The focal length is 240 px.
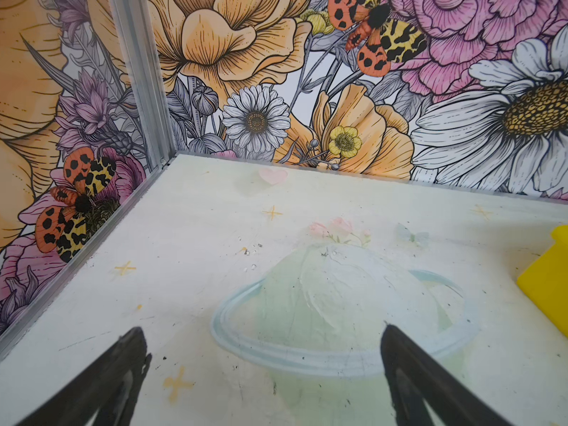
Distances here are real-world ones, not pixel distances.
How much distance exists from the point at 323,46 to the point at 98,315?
1.418 feet

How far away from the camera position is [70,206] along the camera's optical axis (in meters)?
0.298

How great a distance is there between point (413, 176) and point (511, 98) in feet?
0.540

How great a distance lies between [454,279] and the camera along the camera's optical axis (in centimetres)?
29.9

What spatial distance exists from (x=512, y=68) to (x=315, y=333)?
0.439m

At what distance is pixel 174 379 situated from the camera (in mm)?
193

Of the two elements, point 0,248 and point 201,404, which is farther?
point 0,248

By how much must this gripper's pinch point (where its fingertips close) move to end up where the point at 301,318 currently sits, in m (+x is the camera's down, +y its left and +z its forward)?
(0.050, -0.025, 0.148)

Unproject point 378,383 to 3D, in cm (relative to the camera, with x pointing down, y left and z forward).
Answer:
(13.3, -7.8, 21.2)

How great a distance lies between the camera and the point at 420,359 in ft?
0.260

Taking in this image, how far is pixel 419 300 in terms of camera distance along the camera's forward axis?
27.4cm

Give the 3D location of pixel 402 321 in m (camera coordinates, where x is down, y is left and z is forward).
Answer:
(0.101, -0.118, 0.255)

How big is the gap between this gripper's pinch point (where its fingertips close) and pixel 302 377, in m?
0.140

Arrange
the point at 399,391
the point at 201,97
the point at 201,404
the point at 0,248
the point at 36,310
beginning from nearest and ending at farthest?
the point at 399,391 < the point at 201,404 < the point at 0,248 < the point at 36,310 < the point at 201,97

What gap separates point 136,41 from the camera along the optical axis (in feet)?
1.158

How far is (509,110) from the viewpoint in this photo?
39.4 cm

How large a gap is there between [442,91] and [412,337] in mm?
343

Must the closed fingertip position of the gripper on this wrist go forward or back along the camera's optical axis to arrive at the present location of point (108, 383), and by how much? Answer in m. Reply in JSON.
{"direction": "back", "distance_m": 0.025}

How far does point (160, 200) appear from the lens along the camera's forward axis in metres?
0.347

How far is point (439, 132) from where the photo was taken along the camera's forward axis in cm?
42.5

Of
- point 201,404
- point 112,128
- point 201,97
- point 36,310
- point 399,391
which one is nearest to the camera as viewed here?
point 399,391

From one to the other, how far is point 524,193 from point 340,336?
1.588 feet

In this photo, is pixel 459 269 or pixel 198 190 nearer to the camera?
pixel 459 269

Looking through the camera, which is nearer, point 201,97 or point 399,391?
point 399,391

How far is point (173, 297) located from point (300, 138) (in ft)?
1.103

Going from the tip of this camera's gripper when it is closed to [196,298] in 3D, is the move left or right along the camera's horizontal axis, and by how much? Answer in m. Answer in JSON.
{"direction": "left", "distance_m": 0.083}

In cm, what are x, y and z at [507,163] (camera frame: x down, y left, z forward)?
(-8.2, -38.6, 44.8)
